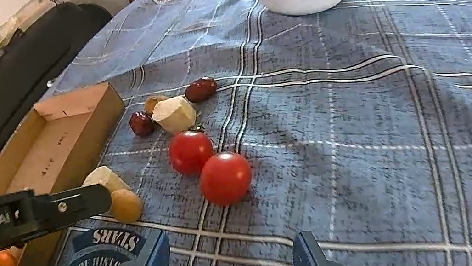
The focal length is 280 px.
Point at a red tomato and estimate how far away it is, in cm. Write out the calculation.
Pixel: (225, 173)
Edges: (222, 206), (228, 153)
Span in pixels = √((228 − 222)² + (206 − 153)²) = 53 px
Actual span ≈ 3.4 cm
Depth = focal length × actual span ÷ span in pixels = 280 × 3.4 ÷ 53 = 18.0 cm
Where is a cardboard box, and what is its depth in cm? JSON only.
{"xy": [59, 140], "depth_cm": 33.7}
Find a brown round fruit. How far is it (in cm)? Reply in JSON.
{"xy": [202, 88], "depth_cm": 25.8}
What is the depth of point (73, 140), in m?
0.319
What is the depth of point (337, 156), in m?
0.177
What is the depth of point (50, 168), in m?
0.304
